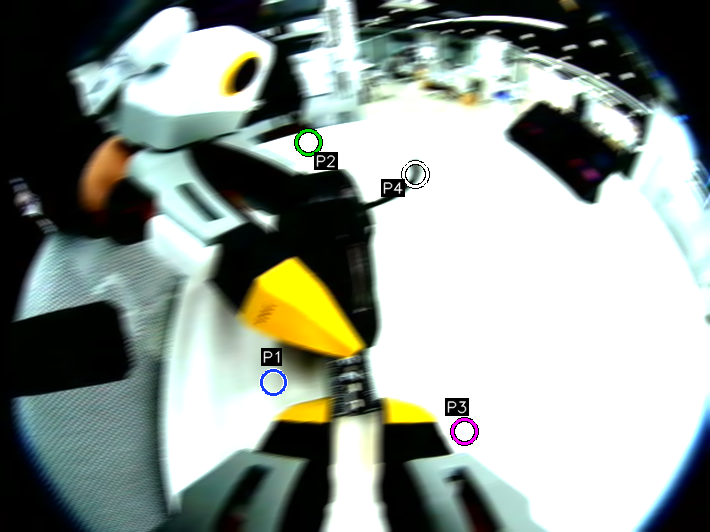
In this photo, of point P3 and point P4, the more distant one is point P4.
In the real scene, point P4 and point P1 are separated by 9.8 in, point to point.
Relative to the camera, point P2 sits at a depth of 13.9 in.
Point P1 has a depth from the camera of 5.4 in.
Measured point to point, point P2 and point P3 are 17.3 in apart.
